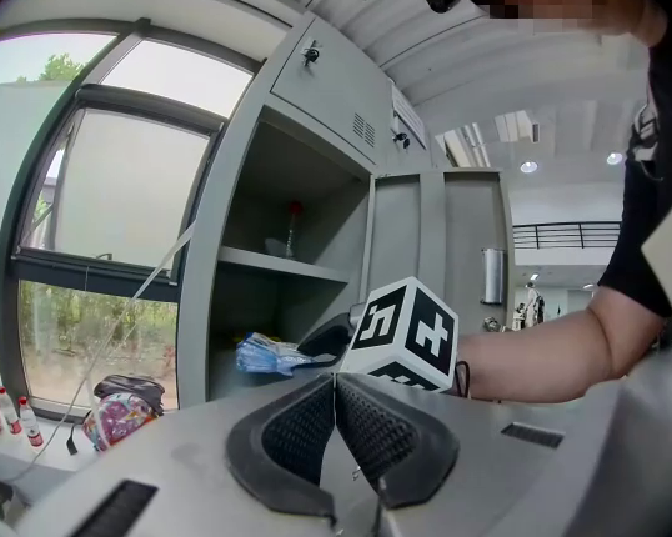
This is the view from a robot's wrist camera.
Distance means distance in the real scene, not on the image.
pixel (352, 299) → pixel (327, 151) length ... 288 mm
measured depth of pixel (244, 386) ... 241 mm
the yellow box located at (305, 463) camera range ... can't see any yellow box
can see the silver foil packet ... no
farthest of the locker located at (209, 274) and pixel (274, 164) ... pixel (274, 164)
